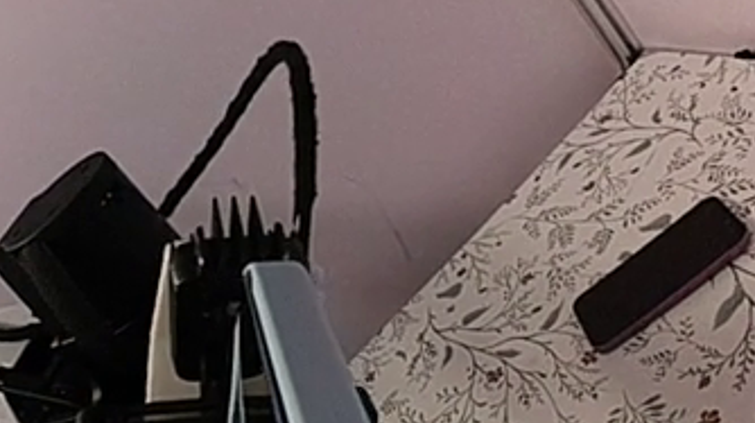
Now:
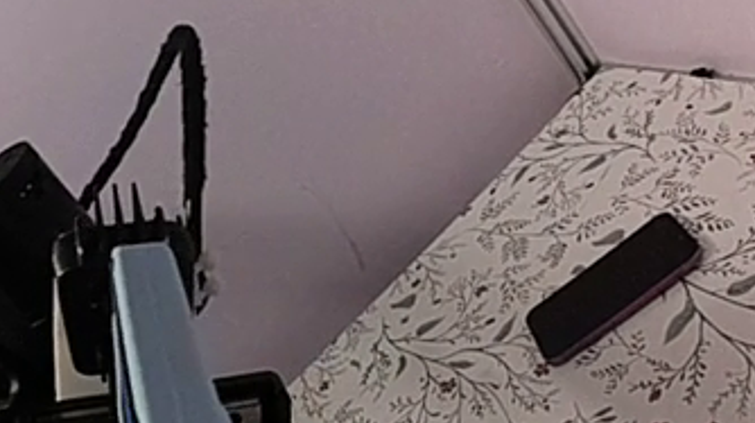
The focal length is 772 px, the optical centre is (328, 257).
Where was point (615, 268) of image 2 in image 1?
[663, 253]
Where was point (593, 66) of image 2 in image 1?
[636, 50]
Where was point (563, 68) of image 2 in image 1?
[606, 53]
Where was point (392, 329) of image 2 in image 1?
[437, 318]
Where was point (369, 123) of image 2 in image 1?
[412, 111]
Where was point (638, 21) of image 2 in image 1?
[680, 3]
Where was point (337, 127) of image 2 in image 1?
[380, 116]
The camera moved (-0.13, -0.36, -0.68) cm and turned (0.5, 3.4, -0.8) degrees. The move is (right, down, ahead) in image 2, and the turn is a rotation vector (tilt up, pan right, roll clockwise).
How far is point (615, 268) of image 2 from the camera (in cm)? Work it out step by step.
Match in image 1: (663, 253)
Lens distortion: too large to triangulate
Estimated depth ≈ 57.2 cm
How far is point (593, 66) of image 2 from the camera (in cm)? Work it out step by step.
Match in image 1: (636, 50)
Lens distortion: too large to triangulate
Estimated depth ≈ 88.0 cm
